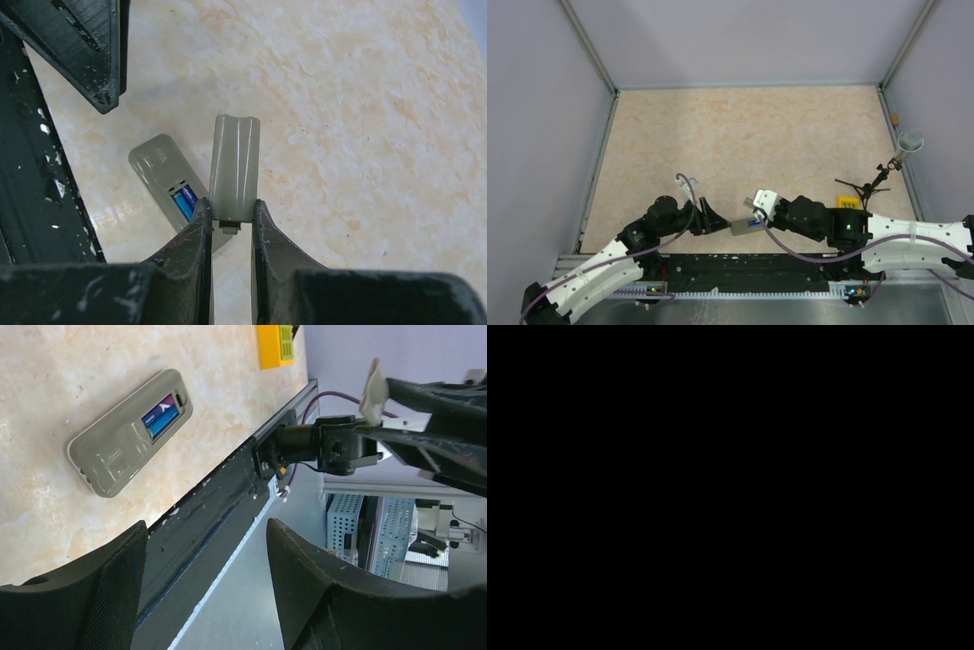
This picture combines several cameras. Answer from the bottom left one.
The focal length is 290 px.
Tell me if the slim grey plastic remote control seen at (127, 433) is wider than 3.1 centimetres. Yes.
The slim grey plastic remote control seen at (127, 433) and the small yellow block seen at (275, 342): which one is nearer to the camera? The slim grey plastic remote control.
